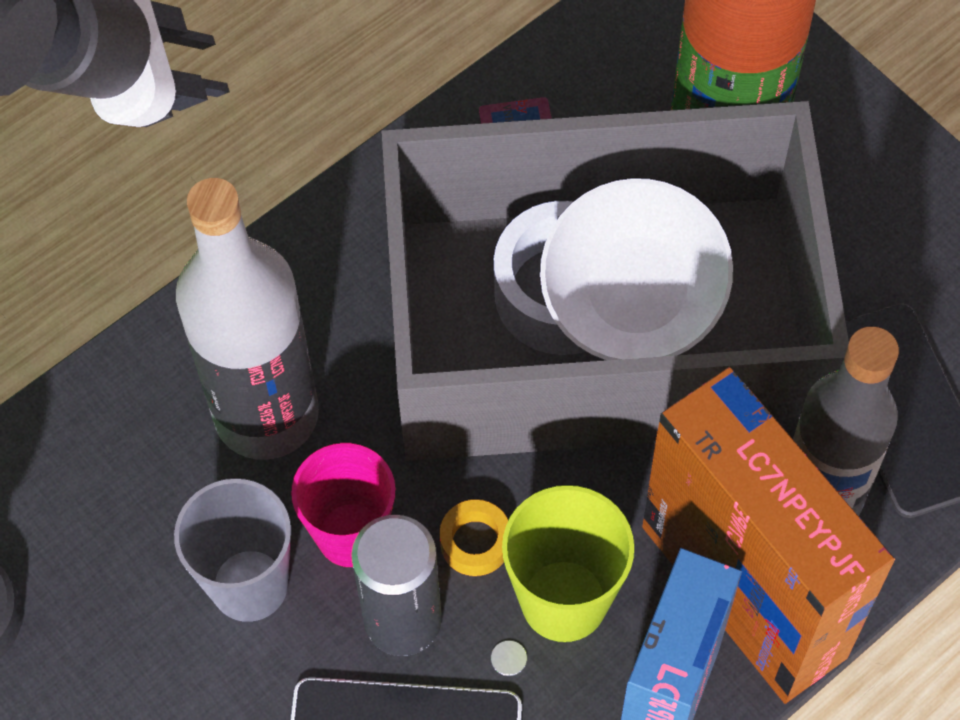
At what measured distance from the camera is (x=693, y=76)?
57.83 inches

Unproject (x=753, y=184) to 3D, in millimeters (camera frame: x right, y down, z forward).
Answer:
(202, -130, 1543)

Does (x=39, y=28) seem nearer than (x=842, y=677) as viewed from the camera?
Yes

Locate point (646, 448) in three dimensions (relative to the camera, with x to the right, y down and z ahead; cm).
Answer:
(11.8, 6.3, 148.1)

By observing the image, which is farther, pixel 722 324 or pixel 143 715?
pixel 722 324

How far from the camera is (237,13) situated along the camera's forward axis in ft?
7.821

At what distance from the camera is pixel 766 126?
4.826ft

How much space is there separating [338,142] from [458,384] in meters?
0.980

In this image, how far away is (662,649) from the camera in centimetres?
125.0

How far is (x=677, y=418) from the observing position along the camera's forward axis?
1277 mm

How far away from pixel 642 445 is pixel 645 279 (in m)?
0.118

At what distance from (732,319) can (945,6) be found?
99.5cm

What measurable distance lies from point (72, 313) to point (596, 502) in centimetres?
100.9

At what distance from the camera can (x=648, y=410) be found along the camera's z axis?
1.431 metres

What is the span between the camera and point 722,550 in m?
1.327

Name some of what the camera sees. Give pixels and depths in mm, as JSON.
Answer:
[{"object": "cup", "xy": [341, 496], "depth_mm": 1450}, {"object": "bowl", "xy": [636, 270], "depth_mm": 1472}]

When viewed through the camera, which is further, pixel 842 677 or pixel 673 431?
pixel 842 677

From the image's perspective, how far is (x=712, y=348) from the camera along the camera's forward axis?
151.1 cm
